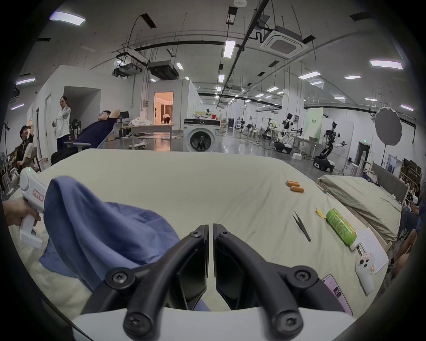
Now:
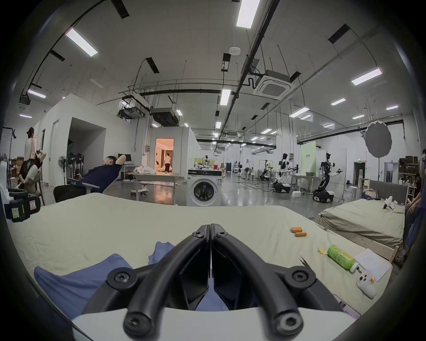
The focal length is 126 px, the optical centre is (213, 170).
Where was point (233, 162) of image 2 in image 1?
[236, 118]
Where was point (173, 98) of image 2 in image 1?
[173, 51]
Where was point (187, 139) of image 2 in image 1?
[187, 92]
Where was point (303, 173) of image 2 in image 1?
[306, 137]
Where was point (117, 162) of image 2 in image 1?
[111, 115]
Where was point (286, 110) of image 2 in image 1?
[295, 71]
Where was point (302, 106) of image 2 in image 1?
[313, 69]
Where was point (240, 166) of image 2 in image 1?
[243, 122]
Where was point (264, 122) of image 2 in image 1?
[271, 80]
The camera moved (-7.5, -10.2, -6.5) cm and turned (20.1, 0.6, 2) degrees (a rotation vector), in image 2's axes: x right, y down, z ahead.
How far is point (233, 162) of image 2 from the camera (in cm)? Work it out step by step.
Same point in image 1: (236, 118)
Lens distortion: small
Corrected for the turn = (236, 118) rotated by (-20.1, -0.6, -2) degrees = (232, 164)
Shift in y = 164 - 162 = 2 px, too small to triangulate
Depth by eye ≈ 826.2 cm
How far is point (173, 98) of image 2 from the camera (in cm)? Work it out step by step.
Same point in image 1: (173, 51)
Lens distortion: too large to triangulate
Depth by eye ≈ 714.5 cm
